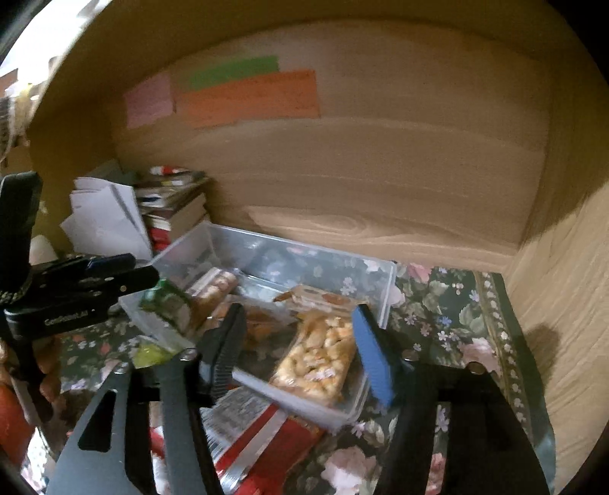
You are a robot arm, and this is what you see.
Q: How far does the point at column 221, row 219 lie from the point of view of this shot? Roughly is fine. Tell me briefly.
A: Approximately 398 millimeters.
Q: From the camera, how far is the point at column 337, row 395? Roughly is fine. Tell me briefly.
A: 133 millimeters, roughly.
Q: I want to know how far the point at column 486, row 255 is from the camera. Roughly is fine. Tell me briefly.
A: Close to 270 millimeters.
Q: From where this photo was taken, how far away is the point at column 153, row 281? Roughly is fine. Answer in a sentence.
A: It's 166 millimeters away.
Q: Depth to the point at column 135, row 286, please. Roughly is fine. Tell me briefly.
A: 150 millimeters or so.
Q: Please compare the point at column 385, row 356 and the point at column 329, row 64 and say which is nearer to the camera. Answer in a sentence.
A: The nearer one is the point at column 385, row 356.
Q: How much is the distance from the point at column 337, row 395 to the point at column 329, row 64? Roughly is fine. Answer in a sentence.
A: I get 319 millimeters.
